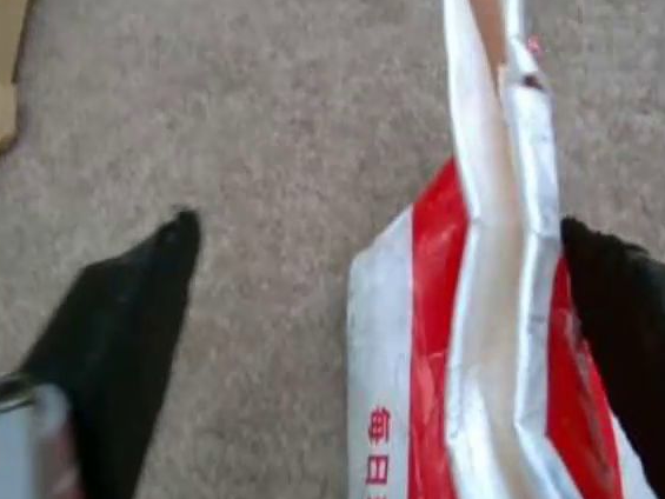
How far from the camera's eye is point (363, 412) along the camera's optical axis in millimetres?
155

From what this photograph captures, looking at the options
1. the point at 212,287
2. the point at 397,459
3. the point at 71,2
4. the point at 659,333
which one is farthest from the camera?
the point at 71,2

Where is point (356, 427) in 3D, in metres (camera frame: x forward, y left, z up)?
(0.156, -0.006, -0.037)

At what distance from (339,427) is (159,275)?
3.11 inches

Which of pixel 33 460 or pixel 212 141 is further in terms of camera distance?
pixel 212 141

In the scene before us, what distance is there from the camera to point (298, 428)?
0.166m

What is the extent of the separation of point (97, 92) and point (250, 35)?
2.59 inches

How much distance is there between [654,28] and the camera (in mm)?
252

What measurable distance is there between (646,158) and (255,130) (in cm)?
15.0

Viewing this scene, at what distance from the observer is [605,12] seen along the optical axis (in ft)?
0.843

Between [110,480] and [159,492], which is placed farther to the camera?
[159,492]

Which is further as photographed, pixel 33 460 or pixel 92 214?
pixel 92 214

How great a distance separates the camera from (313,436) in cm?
16.5

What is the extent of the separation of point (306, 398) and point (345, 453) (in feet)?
0.057

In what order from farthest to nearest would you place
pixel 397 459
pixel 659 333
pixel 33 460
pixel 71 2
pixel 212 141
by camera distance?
pixel 71 2, pixel 212 141, pixel 397 459, pixel 659 333, pixel 33 460

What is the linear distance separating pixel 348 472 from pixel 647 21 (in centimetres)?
20.7

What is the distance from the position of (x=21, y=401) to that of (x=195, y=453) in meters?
0.092

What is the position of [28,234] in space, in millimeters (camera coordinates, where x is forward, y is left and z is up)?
(198, 106, 4)

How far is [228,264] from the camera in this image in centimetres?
19.3

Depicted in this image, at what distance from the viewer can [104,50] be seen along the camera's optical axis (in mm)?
244

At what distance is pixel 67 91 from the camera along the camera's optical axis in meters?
0.232

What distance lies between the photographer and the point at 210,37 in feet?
0.811

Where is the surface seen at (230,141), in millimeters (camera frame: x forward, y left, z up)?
(218, 39, 31)
